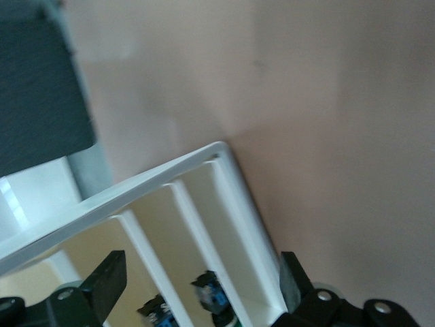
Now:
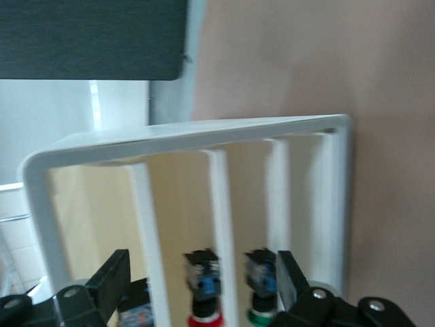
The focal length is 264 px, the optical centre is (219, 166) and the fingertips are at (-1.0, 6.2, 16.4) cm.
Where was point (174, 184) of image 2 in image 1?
[100, 255]
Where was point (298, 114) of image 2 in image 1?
[186, 152]
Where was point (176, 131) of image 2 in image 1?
[84, 209]
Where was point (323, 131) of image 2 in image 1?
[210, 159]
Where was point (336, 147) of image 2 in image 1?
[223, 167]
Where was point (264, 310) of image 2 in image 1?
[226, 323]
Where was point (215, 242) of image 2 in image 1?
[160, 287]
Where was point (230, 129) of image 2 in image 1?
[127, 191]
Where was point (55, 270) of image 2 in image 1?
out of view
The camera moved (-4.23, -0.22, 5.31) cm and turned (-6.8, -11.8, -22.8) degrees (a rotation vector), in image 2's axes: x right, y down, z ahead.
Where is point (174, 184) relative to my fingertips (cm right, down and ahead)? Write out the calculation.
Match in image 1: (100, 255)
Lens distortion: small
Without the rotation = (100, 255) rotated by (6.8, 11.8, 22.8) degrees = (145, 179)
Shift in x = 145 - 174 = -29 px
Pixels from centre = 145 - 219 = -74 px
Depth = (focal length * move right - pixels from centre * move ahead) / shift = (264 * (-4.23) - (-74) * 5.31) / (-29) = (-1116.72 - (-392.94)) / (-29) = -723.78 / (-29) = 25.0 cm
Right of the camera = (x - centre x) * depth / focal length = (174 - 219) * 25.0 / 264 = -4.3 cm
Down from the camera = (y - centre y) * depth / focal length = (184 - 166) * 25.0 / 264 = 1.7 cm
Offset = (right, down, depth) - fingertips = (-4.3, 1.7, 25.0) - (-1.0, 6.2, 16.4) = (-3.3, -4.5, 8.6) cm
Between the fingers? no
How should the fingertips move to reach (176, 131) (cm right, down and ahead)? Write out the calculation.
Match in image 1: (84, 209)
Lens distortion: small
Without the rotation = (84, 209) rotated by (6.8, 11.8, 22.8) degrees = (146, 135)
Shift in x = 146 - 176 = -30 px
Pixels from centre = 146 - 219 = -73 px
Depth = (focal length * move right - pixels from centre * move ahead) / shift = (264 * (-4.23) - (-73) * 5.31) / (-30) = (-1116.72 - (-387.63)) / (-30) = -729.09 / (-30) = 24.3 cm
Right of the camera = (x - centre x) * depth / focal length = (176 - 219) * 24.3 / 264 = -4.0 cm
Down from the camera = (y - centre y) * depth / focal length = (131 - 166) * 24.3 / 264 = -3.2 cm
Offset = (right, down, depth) - fingertips = (-4.0, -3.2, 24.3) - (-1.0, 6.2, 16.4) = (-3.0, -9.4, 7.9) cm
Between the fingers? no
